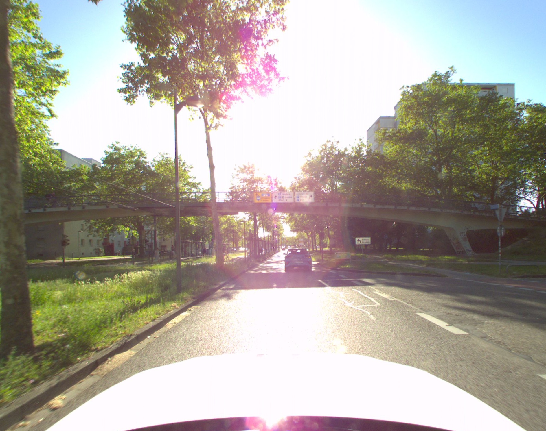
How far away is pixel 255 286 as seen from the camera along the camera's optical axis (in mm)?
10677

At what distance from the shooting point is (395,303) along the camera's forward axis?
701 cm

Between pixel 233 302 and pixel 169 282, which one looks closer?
pixel 233 302

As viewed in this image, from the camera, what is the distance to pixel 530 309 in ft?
19.7

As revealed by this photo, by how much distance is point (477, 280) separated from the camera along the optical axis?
11015mm

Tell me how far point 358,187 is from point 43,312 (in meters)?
30.5

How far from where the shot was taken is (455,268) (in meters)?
16.1

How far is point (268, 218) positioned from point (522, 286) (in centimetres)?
4466

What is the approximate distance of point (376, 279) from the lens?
38.9ft

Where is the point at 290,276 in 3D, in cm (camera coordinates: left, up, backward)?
(-89, -314, -1424)

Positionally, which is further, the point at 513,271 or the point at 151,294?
the point at 513,271

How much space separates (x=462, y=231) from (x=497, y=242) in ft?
26.9

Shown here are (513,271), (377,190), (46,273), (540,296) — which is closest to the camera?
(540,296)

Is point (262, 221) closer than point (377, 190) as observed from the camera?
No

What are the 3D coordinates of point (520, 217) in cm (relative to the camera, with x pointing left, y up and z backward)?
(-2427, -23, -2751)

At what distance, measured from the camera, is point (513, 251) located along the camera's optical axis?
25.2m

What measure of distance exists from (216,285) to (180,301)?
10.8ft

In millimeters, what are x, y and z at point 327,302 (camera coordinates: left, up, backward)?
(-1458, -2287, -7229)

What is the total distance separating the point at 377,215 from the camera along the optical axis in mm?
28041

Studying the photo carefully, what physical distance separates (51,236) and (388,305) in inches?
2233

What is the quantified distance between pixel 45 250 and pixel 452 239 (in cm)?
5965

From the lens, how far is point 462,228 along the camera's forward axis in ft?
92.9

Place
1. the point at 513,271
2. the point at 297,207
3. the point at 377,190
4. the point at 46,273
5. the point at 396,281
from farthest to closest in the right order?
the point at 377,190
the point at 297,207
the point at 46,273
the point at 513,271
the point at 396,281
